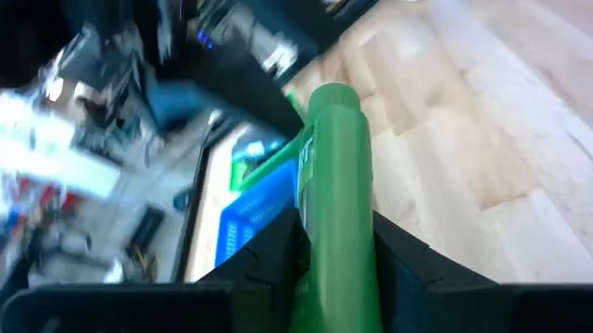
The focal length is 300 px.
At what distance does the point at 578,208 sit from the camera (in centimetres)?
20.2

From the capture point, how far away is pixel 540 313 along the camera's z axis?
0.117 ft

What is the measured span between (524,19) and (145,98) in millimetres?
357

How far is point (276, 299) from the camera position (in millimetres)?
65

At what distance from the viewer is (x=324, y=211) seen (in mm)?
83

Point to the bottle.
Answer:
[335,158]

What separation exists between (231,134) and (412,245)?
2.211ft

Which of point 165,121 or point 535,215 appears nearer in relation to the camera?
point 165,121

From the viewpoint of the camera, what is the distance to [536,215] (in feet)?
0.71

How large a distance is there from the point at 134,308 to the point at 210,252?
0.52 m

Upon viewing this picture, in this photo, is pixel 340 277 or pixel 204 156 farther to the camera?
pixel 204 156

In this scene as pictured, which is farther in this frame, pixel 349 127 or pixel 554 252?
pixel 554 252

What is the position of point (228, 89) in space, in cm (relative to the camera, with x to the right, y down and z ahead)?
(-3.4, -3.8, 14.3)

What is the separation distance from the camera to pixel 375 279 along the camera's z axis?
7.7 cm

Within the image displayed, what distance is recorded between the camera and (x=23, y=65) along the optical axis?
0.11 meters

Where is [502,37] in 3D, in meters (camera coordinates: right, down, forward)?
(0.211, -0.137, 0.308)

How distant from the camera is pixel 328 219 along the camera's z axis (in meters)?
0.08

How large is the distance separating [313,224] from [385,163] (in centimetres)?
27.6
